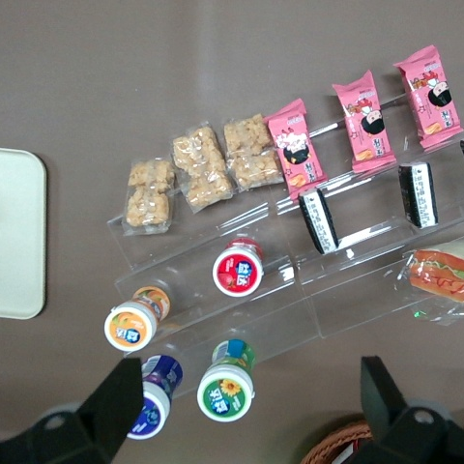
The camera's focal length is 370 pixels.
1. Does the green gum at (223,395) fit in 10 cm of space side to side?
Yes.
